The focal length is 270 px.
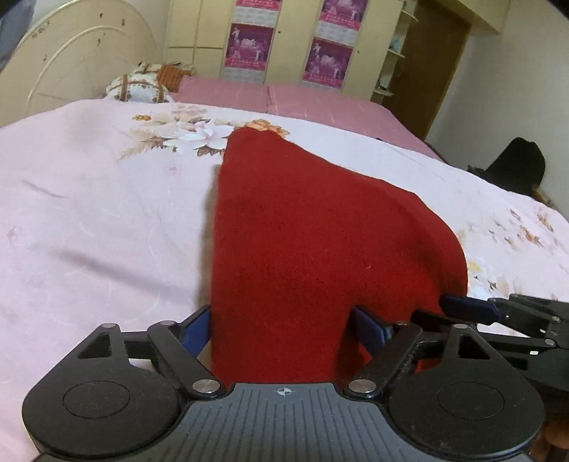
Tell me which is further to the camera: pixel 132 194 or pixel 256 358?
pixel 132 194

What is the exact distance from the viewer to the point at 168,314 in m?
0.151

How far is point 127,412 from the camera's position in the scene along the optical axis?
0.146 feet

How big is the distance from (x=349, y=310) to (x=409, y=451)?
102 mm

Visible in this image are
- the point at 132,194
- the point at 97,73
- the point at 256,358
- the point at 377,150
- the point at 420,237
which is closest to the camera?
the point at 256,358

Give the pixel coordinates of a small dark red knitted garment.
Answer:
(302,242)

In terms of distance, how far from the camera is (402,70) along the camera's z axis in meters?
2.366

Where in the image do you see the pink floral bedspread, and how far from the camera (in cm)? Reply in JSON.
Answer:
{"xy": [107, 213], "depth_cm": 19.1}

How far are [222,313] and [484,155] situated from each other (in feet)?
10.589

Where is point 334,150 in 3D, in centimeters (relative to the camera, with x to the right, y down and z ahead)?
(7.5, -14.0, 36.9)

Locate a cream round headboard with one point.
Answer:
(71, 68)

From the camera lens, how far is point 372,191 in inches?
8.02

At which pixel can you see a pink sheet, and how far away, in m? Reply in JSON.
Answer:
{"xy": [285, 96], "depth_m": 1.398}

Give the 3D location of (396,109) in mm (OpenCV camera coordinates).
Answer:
(1389, -1684, 2755)

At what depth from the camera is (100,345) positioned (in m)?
0.077

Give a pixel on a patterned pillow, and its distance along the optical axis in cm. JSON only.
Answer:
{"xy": [139, 85], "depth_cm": 91.7}

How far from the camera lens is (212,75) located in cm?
202.1

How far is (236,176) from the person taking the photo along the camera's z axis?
197mm

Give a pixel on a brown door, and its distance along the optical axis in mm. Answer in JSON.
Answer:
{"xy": [434, 68], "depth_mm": 2296}

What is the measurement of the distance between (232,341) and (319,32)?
2.587m

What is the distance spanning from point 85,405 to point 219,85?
6.469ft

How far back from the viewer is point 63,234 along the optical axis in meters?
0.163

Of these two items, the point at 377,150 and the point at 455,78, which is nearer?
the point at 377,150
